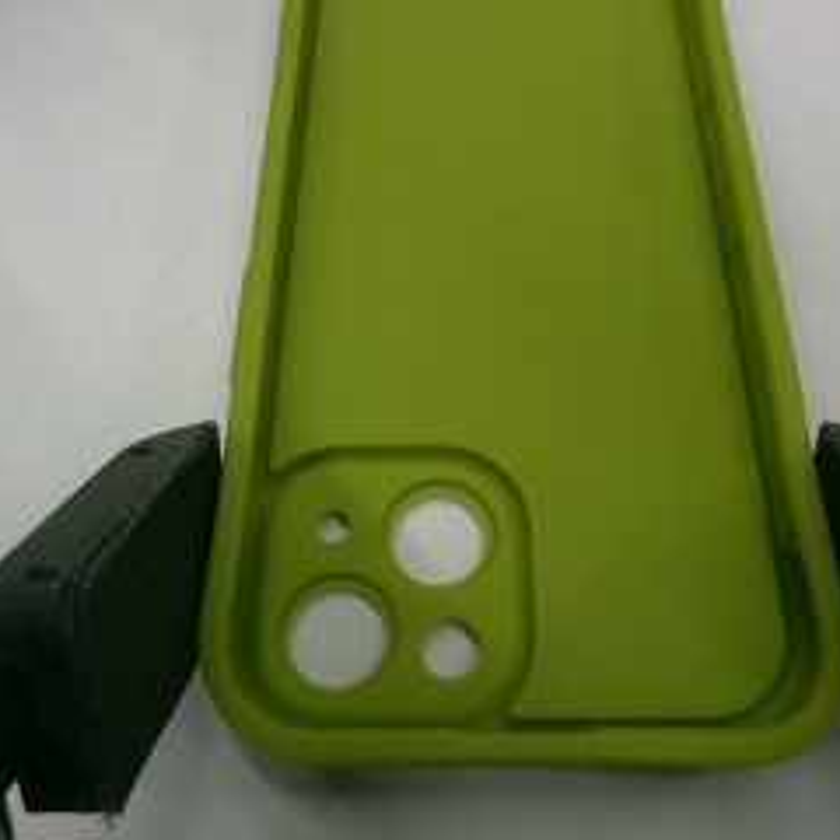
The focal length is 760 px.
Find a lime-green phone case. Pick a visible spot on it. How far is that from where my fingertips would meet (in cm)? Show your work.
Where the fingertips would meet: at (509, 463), depth ≈ 11.2 cm
Lime-green phone case: at (516, 348), depth ≈ 9.9 cm
Ahead = object depth − fingertip depth = 9.9 − 11.2 = -1.3 cm
Right of the fingertips ≈ 0.0 cm
Down from the fingertips ≈ -1.6 cm
Total distance = √(ahead² + right² + down²) = √((-1.3)² + 0.0² + (-1.6)²) = 2.1 cm
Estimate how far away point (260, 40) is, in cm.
14.6
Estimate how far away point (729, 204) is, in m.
0.104
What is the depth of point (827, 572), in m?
0.083
